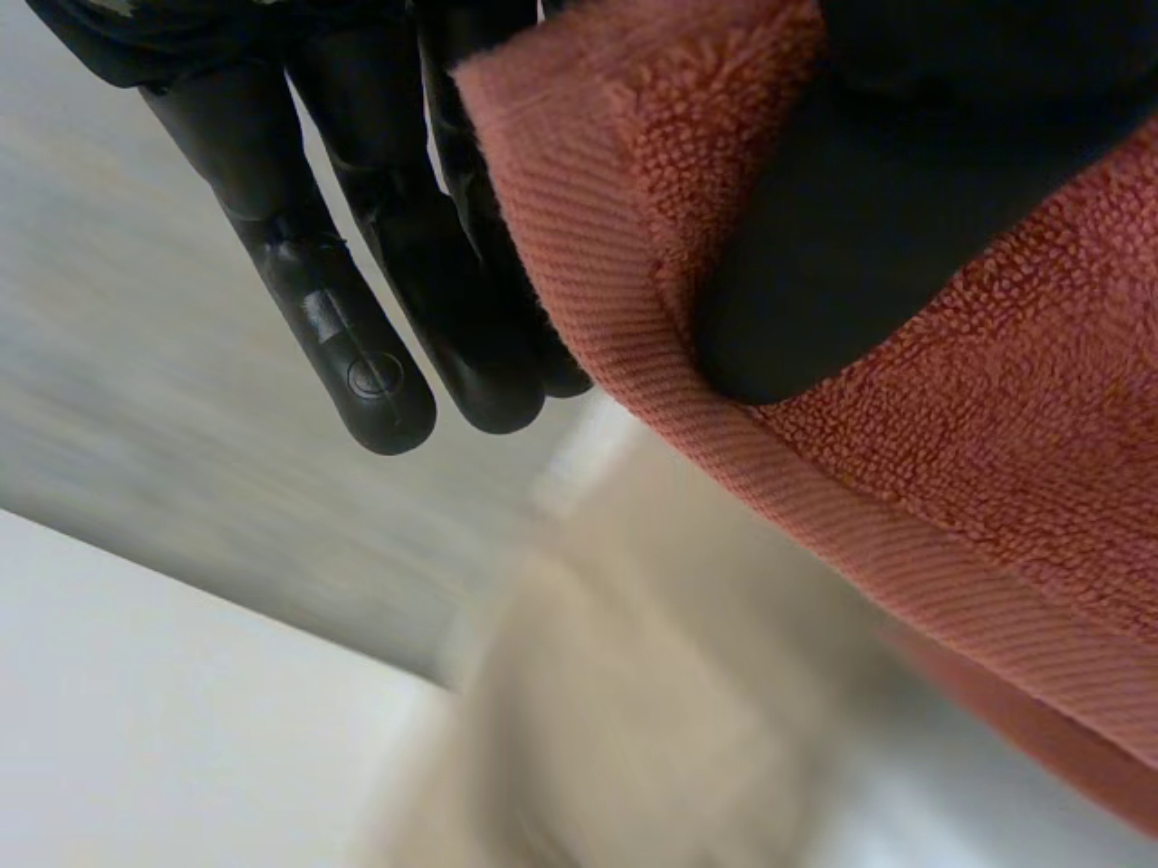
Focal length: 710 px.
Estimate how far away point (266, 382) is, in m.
0.58
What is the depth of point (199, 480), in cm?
58.7
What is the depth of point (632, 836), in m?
0.25
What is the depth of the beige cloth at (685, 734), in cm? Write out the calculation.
Real size ≈ 12.5 cm
Endpoints: (496, 640), (816, 800)
Size in pixels = √((816 - 496)² + (800 - 640)²) = 358 px
Distance from the camera = focal length × real size / size in pixels = 710 × 12.5 / 358 = 24.8 cm
